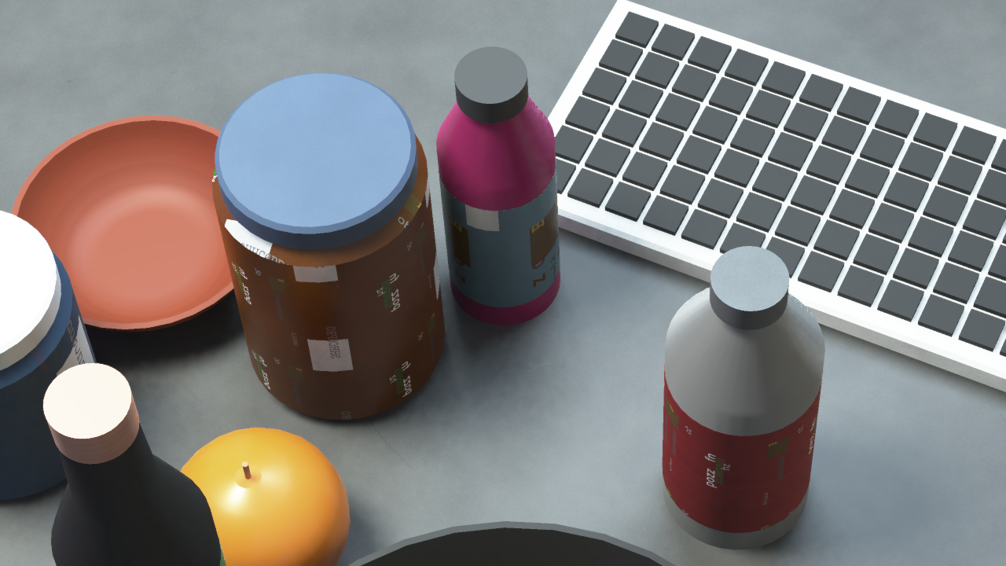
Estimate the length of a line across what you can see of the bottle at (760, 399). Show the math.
Real size: about 6.1 cm
Opposite edges: (664, 389), (818, 406)
Size in pixels = sqrt((818 - 664)^2 + (406 - 389)^2) = 155 px
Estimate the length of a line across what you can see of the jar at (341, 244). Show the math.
Real size: about 8.7 cm
Opposite edges: (226, 257), (434, 234)
Size in pixels = sqrt((434 - 226)^2 + (257 - 234)^2) = 209 px
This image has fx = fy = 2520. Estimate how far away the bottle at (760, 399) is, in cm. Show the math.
Distance from the camera = focal length * real size / size in pixels = 2520 * 6.1 / 155 = 99.2 cm
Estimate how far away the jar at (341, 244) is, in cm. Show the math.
Distance from the camera = focal length * real size / size in pixels = 2520 * 8.7 / 209 = 104.9 cm
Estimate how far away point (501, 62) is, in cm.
103.6
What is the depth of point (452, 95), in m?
1.217
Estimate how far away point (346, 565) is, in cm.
107.6
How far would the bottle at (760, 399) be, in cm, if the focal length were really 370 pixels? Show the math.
Distance from the camera = focal length * real size / size in pixels = 370 * 6.1 / 155 = 14.6 cm
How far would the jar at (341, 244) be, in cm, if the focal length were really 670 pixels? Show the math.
Distance from the camera = focal length * real size / size in pixels = 670 * 8.7 / 209 = 27.9 cm
